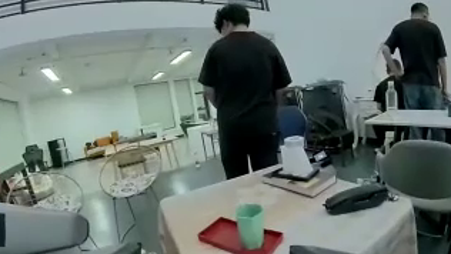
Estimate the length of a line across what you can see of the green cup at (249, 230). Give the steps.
Real span: about 10.0 cm
Opposite edges: (249, 204), (249, 249)
Span in the image = 249 - 204 = 45 px
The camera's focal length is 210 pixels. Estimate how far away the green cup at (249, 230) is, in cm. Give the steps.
Depth = focal length * real span / span in the image = 210 * 10.0 / 45 = 46.7 cm
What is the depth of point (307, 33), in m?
3.380
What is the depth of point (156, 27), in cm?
304.6
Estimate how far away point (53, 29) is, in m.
2.365
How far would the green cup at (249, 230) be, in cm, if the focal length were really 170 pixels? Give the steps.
Depth = focal length * real span / span in the image = 170 * 10.0 / 45 = 37.8 cm
